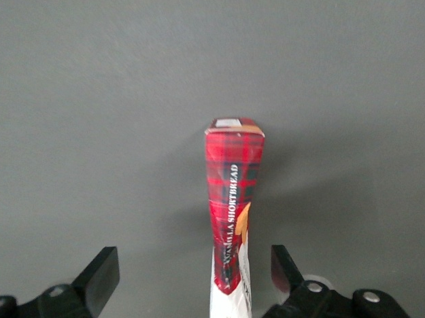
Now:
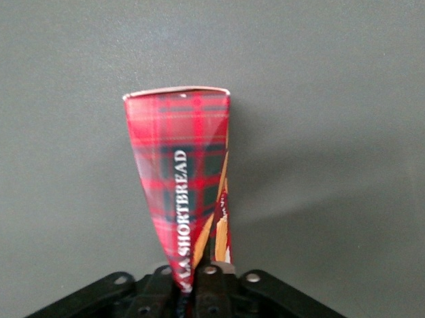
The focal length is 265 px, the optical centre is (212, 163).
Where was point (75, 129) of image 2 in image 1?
[131, 143]
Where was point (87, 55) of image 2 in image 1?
[142, 90]
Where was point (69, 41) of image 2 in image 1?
[130, 80]
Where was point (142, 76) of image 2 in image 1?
[182, 106]
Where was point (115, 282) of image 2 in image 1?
on the gripper
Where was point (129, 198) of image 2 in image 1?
[169, 193]
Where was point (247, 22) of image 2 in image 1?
[259, 70]
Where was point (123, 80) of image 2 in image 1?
[168, 108]
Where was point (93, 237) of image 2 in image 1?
[141, 221]
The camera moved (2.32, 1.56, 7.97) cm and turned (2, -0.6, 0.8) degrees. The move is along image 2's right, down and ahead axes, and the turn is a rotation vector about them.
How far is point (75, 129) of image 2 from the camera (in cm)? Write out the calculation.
Match in image 1: (131, 143)
Lens distortion: small
Without the rotation = (131, 143) rotated by (-2, 0.6, -0.8) degrees = (134, 153)
Disparity in x = 134 - 75 = 59 px
Pixels from centre = 134 - 212 = -78 px
Depth = (focal length * move right - pixels from centre * move ahead) / disparity = (265 * 2.32 - (-78) * 7.97) / 59 = (614.8 - (-621.66)) / 59 = 1236.46 / 59 = 21.0 cm
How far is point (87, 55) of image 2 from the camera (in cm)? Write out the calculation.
Match in image 1: (142, 90)
Lens distortion: small
Without the rotation = (142, 90) rotated by (-2, 0.6, -0.8) degrees = (145, 101)
Disparity in x = 145 - 87 = 58 px
Pixels from centre = 145 - 212 = -67 px
Depth = (focal length * move right - pixels from centre * move ahead) / disparity = (265 * 2.32 - (-67) * 7.97) / 58 = (614.8 - (-533.99)) / 58 = 1148.79 / 58 = 19.8 cm
